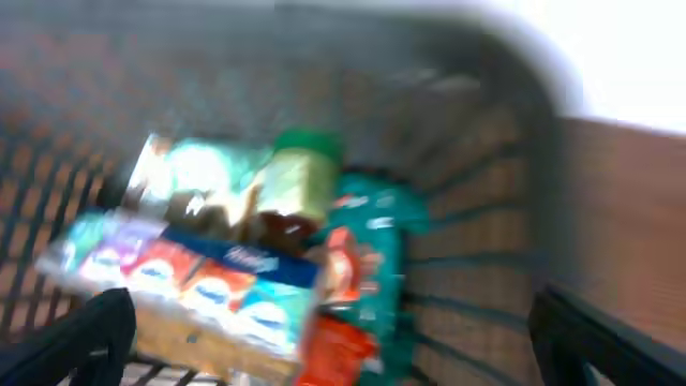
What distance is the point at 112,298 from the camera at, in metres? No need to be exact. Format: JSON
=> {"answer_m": 0.09}
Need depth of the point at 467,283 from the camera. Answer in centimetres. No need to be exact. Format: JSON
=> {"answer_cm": 25}
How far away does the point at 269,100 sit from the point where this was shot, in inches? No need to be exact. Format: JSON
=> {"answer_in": 11}
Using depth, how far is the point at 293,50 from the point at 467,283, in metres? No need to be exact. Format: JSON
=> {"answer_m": 0.20}
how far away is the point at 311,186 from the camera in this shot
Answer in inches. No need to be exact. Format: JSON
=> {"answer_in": 12}
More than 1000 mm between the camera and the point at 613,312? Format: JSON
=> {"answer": false}
